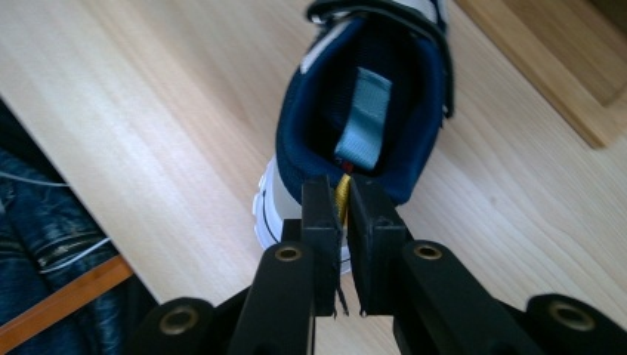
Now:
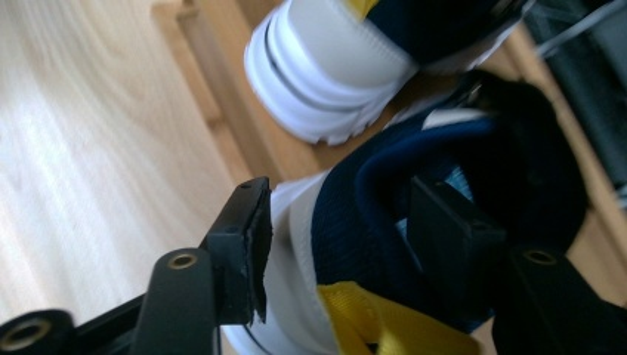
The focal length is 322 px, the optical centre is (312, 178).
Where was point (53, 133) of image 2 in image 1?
out of view
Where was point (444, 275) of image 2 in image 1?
on the gripper
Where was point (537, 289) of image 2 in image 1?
on the gripper
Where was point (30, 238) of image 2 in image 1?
[164, 32]
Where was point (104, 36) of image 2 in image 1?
out of view
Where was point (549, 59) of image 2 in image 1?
out of view
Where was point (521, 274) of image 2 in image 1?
on the gripper
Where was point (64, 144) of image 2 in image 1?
out of view
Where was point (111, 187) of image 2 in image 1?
out of view
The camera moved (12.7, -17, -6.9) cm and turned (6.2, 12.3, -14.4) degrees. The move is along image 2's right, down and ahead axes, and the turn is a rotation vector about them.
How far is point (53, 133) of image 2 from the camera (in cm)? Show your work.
In image 1: out of view, so can't triangulate
Depth by eye ≈ 31.2 cm
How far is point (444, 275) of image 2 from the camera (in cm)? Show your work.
In image 1: it moves with the camera, so can't triangulate
Depth by eye ≈ 8.1 cm
